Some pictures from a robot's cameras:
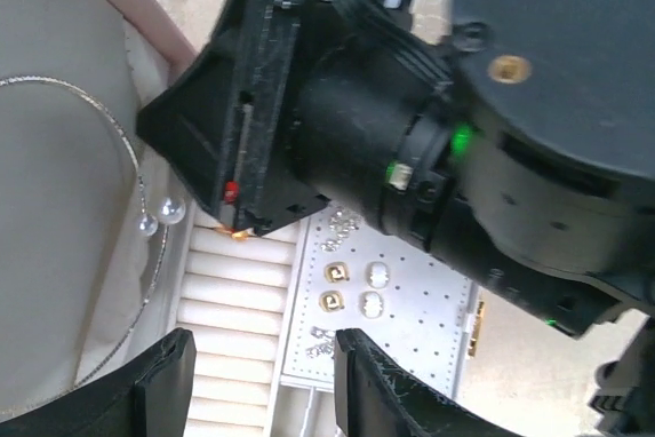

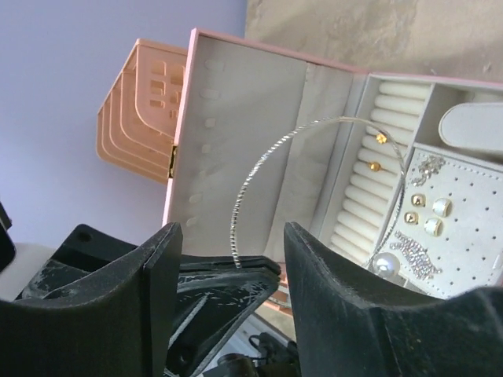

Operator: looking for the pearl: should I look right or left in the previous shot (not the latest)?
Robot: left
